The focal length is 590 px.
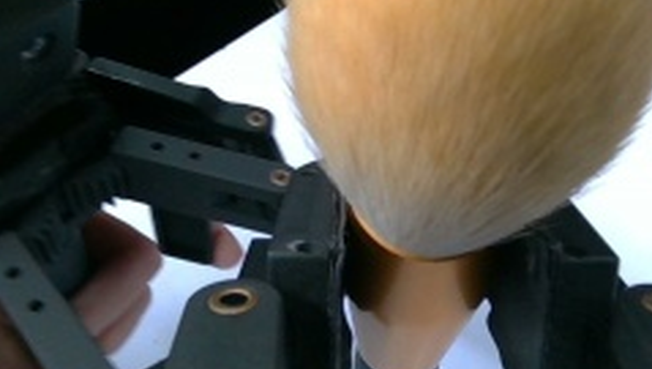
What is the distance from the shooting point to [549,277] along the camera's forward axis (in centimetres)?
7.2

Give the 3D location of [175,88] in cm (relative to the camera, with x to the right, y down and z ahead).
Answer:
(-4.3, -2.8, 17.4)

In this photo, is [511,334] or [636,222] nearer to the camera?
[511,334]

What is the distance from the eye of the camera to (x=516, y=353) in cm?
8.3

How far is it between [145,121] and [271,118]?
39mm

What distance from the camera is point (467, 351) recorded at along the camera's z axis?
8.85 inches

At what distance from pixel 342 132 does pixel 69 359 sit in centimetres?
8.9

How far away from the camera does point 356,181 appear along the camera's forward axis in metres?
0.07

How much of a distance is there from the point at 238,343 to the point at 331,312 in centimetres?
1.6

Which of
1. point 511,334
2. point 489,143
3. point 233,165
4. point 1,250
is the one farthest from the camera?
point 233,165

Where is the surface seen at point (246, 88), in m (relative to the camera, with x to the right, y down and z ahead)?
(-0.059, -0.072, 0.443)

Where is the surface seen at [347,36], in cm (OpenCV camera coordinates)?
(0.2, -1.4, 5.7)

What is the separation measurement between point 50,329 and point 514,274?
3.74 inches

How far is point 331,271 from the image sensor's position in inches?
2.96

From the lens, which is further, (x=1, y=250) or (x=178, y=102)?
(x=178, y=102)

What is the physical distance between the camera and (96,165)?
0.515 ft

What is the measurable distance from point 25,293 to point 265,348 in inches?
3.51

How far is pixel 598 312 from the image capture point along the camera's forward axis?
7.2cm

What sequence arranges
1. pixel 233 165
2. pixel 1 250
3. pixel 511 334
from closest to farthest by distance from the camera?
1. pixel 511 334
2. pixel 1 250
3. pixel 233 165

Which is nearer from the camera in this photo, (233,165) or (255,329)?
(255,329)

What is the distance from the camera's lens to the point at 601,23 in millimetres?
49

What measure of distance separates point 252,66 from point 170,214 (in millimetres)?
300

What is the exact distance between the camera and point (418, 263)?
8.2 cm
